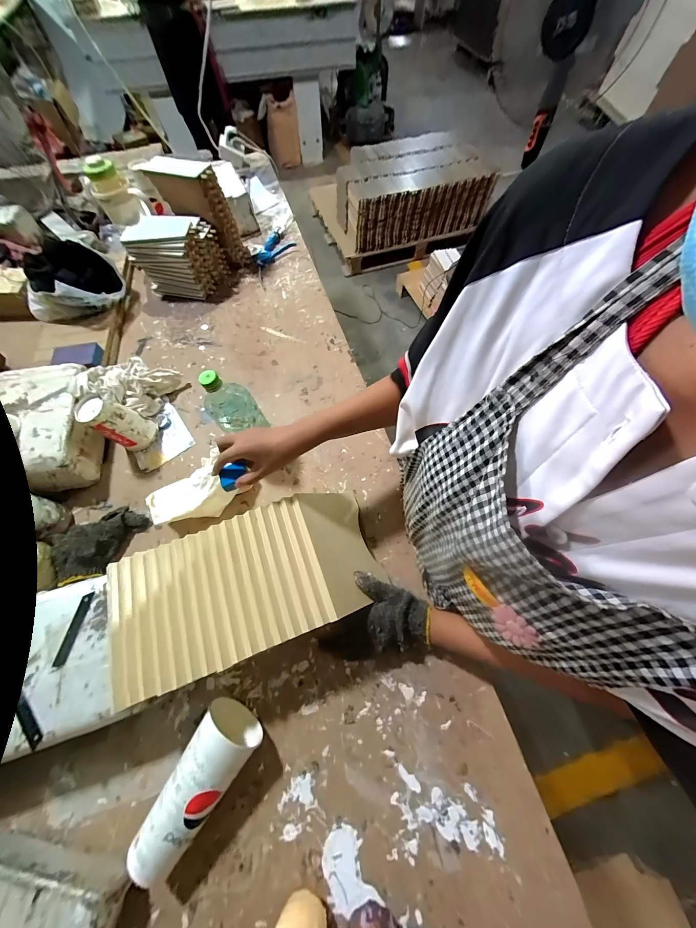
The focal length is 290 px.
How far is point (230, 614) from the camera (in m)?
0.416
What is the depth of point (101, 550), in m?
0.509
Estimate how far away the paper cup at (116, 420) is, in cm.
60.6
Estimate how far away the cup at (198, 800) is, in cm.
38.5
